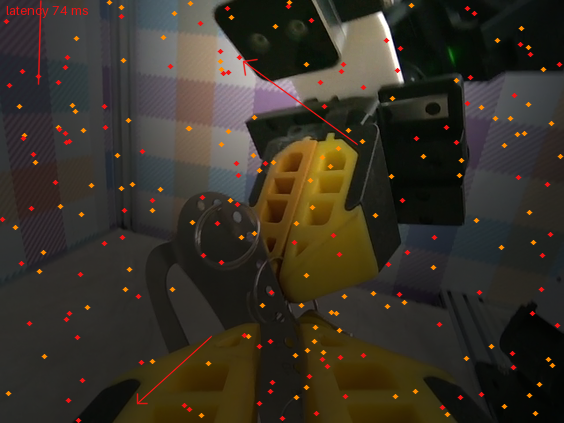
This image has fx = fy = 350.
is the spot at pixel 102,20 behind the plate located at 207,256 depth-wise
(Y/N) Y.
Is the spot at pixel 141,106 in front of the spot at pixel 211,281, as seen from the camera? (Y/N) N.
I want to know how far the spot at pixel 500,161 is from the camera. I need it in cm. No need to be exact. 61 cm.
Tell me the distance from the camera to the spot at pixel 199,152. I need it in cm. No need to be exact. 77 cm.
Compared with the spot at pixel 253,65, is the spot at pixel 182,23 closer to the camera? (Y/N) N.
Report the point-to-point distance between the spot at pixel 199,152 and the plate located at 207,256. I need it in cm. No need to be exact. 68 cm.
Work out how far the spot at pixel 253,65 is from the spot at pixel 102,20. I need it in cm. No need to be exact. 70 cm.
